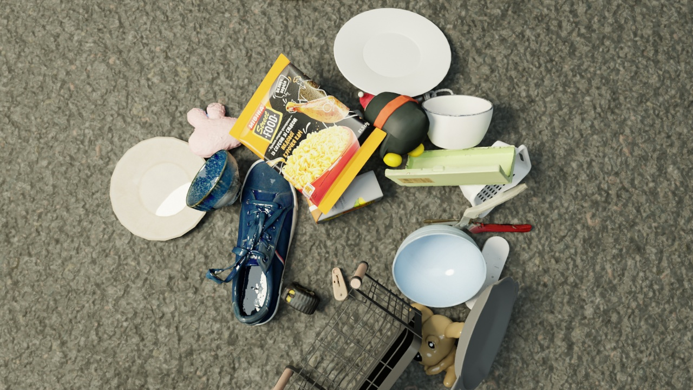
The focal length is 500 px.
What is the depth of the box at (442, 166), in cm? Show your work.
Opposite edges: (385, 170), (514, 165)
True size across the view ≈ 21.0 cm
Apparent size = sqrt((514 - 385)^2 + (170 - 165)^2) = 129 px
Distance = focal length * true size / apparent size = 500 * 21.0 / 129 = 81.4 cm
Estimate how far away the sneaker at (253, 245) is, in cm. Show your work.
Opposite edges: (289, 183), (235, 316)
True size across the view ≈ 24.4 cm
Apparent size = sqrt((289 - 235)^2 + (316 - 183)^2) = 144 px
Distance = focal length * true size / apparent size = 500 * 24.4 / 144 = 84.7 cm
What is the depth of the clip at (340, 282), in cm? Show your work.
Opposite edges: (336, 267), (342, 301)
True size across the view ≈ 6.1 cm
Apparent size = sqrt((342 - 336)^2 + (301 - 267)^2) = 35 px
Distance = focal length * true size / apparent size = 500 * 6.1 / 35 = 87.1 cm
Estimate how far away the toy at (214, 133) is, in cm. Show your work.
Opposite edges: (210, 103), (210, 156)
True size across the view ≈ 9.6 cm
Apparent size = 156 - 103 = 53 px
Distance = focal length * true size / apparent size = 500 * 9.6 / 53 = 90.6 cm
